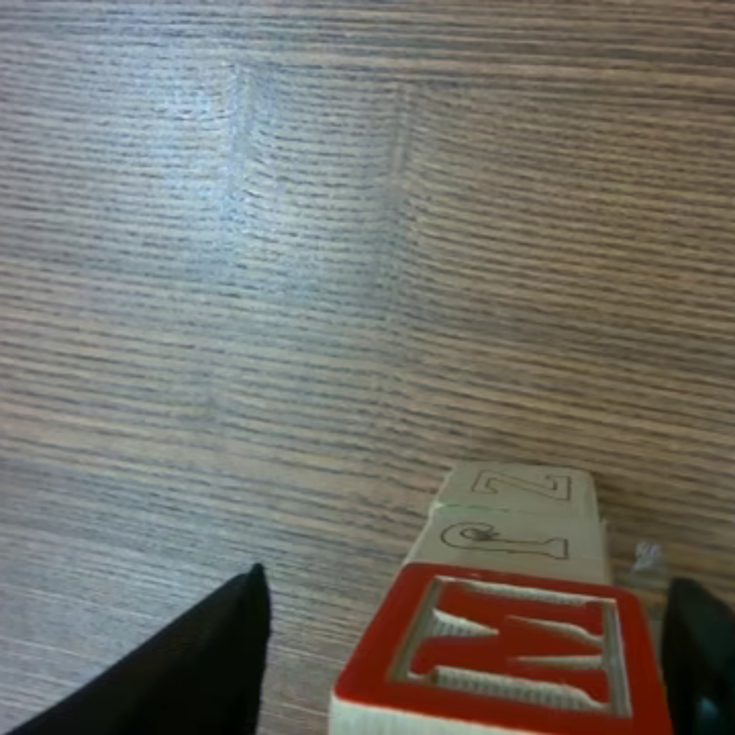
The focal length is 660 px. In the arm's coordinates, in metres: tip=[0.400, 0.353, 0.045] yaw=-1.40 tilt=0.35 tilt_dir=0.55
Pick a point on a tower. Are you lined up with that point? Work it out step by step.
Tower: pixel (503, 582)
Going straight down, the gripper lands at: (499, 493)
Gap right in the image ~ 0.007 m
Gap up in the image ~ 0.009 m, ignoring height (the point only appears below the landing spot because of the viewpoint)
Image right, in the arm's axes = (cos(yaw), sin(yaw)) = (cos(-1.40), sin(-1.40)) = (0.170, -0.985)
Image up, in the arm's axes = (-sin(yaw), cos(yaw)) = (0.985, 0.170)
Move = gap right * image right + gap up * image up = 0.007 * (0.170, -0.985) + 0.009 * (0.985, 0.170) = (0.010, -0.005) m
Goal = tip + move = (0.400, 0.353) + (0.010, -0.005) = (0.410, 0.348) m
Length of the move = sqrt(0.010**2 + (-0.005)**2) = 0.011 m
Lined up (within 0.02 m)? 0.011 < 0.02, so yes
